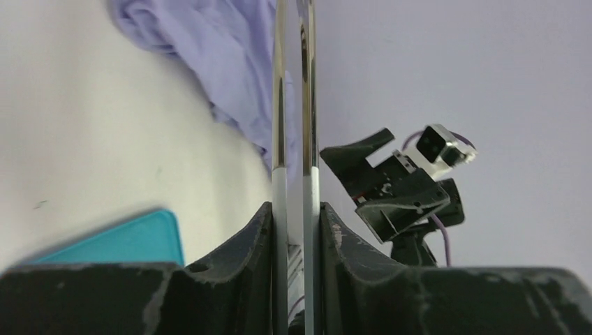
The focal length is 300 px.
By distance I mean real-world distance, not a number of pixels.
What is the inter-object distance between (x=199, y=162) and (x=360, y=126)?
424 millimetres

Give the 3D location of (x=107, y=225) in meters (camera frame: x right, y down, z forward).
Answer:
(-0.205, 0.061, 0.317)

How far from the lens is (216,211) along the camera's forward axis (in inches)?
19.56

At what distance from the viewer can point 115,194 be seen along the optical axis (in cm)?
32.7

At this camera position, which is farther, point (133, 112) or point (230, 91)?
point (230, 91)

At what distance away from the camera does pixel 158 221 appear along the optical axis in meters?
0.379

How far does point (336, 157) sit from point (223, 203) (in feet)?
0.744

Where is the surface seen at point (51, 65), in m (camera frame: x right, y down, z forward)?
(-0.228, -0.094, 0.273)

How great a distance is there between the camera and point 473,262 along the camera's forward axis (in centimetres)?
72.1

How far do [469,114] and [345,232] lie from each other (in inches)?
26.73

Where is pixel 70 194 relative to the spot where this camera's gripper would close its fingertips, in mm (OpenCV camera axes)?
(-216, 6, 134)

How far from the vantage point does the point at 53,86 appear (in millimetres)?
273

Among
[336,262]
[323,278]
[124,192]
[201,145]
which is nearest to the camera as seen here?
[336,262]

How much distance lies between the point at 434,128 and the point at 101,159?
400 mm

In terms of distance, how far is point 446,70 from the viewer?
0.659 m

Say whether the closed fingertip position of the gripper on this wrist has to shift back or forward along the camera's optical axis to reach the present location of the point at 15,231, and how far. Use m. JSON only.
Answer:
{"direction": "forward", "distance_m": 0.093}

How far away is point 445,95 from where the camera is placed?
2.197 ft

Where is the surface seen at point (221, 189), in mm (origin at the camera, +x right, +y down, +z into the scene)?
(-134, 35, 514)

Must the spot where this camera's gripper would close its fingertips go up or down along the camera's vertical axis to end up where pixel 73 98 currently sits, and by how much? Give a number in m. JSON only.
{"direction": "up", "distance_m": 0.087}

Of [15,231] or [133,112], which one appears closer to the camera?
[15,231]

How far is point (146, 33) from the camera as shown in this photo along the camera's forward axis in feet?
1.130

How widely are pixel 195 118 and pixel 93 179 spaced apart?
18.2 cm

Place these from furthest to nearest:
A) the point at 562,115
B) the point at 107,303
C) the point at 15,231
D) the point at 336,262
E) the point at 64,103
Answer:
the point at 562,115, the point at 64,103, the point at 15,231, the point at 336,262, the point at 107,303

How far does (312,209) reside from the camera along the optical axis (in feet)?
0.399

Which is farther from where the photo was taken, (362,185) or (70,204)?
(362,185)

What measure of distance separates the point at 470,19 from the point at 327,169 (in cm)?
45.6

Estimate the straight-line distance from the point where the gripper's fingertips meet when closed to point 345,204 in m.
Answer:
0.666
